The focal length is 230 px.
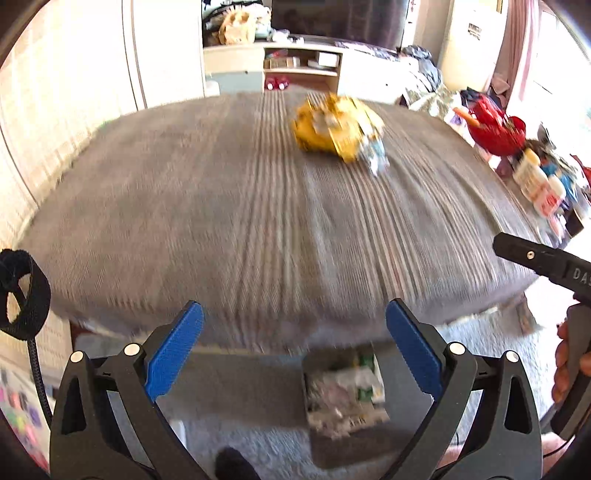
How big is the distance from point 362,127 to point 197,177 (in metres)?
0.220

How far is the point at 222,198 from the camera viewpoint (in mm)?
239

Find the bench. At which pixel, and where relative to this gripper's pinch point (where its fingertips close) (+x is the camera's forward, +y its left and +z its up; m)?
(221, 221), offset (0.089, 0.074, 0.052)

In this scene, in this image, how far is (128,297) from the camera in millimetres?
160

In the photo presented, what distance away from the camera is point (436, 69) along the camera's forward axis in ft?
3.951

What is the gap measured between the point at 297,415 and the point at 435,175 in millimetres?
546

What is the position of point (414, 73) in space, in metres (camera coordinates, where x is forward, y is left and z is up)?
(1.229, -0.915, 1.266)

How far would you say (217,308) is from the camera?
167 millimetres

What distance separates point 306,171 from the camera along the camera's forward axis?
0.277 meters

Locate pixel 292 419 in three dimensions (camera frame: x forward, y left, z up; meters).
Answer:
(0.386, 0.008, -0.402)

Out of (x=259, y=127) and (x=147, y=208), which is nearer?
(x=147, y=208)

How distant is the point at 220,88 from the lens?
122.8 cm

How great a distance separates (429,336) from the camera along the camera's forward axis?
2.87 inches

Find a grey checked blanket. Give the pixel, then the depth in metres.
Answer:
[258, 207], 0.233 metres

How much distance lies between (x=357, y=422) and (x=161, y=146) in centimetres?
61.5

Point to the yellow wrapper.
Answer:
[337, 130]

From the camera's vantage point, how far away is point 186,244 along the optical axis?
20.0 centimetres

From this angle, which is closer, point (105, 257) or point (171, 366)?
point (171, 366)

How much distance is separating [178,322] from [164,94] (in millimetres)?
896

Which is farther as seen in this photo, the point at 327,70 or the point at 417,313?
the point at 327,70
